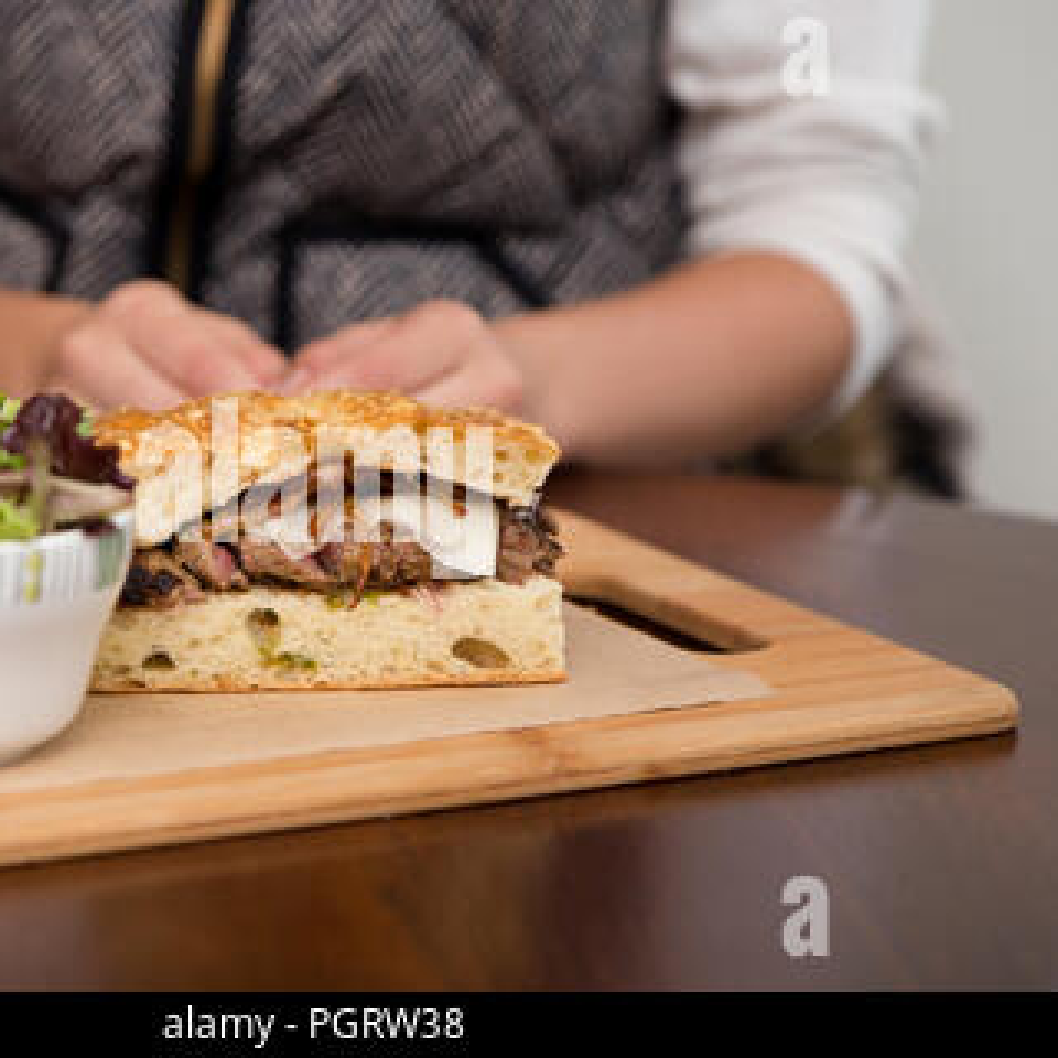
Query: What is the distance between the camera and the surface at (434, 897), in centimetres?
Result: 60.1
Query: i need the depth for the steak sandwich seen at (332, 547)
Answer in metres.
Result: 0.743
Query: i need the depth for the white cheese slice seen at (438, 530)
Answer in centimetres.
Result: 74.8
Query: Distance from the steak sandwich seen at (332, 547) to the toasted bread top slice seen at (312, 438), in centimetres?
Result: 3.1
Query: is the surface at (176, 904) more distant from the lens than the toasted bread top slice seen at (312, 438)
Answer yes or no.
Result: no
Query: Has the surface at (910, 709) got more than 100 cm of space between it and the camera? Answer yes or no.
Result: no
